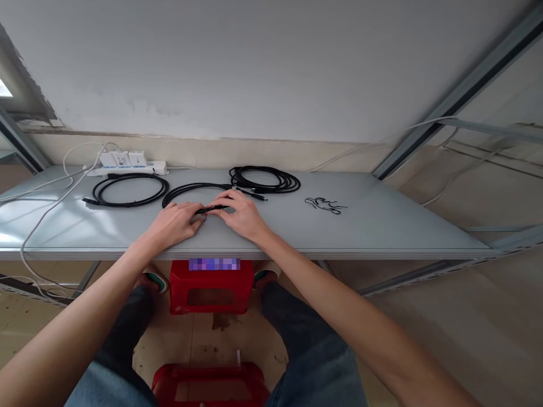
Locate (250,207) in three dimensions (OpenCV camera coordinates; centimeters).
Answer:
(-3.8, 0.9, 32.7)

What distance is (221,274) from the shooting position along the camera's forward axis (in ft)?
1.921

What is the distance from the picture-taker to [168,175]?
1.602 ft

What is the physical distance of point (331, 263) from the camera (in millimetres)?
1171

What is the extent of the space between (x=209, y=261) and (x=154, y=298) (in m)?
0.475

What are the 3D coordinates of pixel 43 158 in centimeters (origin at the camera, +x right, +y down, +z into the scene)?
(-68.8, -18.6, 37.9)

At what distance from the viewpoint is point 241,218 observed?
1.063ft

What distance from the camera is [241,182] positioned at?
1.648 feet

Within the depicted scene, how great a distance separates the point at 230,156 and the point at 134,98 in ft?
1.031

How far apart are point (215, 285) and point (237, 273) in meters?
0.100

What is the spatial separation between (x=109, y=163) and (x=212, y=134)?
1.050ft

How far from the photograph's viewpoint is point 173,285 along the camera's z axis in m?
0.544

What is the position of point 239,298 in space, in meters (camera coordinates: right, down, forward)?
(-0.124, 0.486, 0.695)

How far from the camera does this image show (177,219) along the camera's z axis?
0.921 ft

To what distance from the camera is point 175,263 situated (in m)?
0.537

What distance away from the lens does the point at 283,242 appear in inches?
13.27

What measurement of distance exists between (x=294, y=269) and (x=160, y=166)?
0.486 metres
